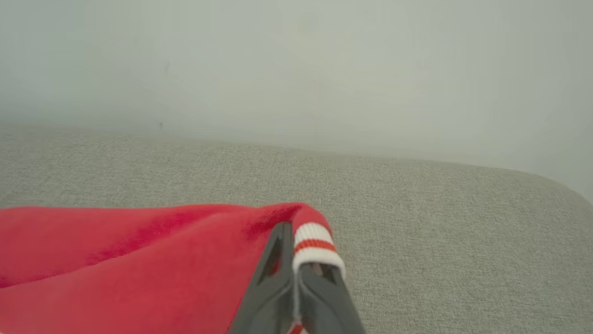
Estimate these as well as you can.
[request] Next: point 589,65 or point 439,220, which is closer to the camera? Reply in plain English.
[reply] Of point 589,65 and point 439,220, the one in front from the camera's view is point 439,220.
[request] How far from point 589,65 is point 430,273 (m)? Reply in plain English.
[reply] Measured point to point, point 430,273 and point 589,65 are 0.405m apart.
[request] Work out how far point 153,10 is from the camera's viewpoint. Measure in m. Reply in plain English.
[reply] Point 153,10 has a depth from the camera of 0.459m.
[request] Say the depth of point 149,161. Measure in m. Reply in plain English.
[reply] The range from the camera to point 149,161 is 0.345m.
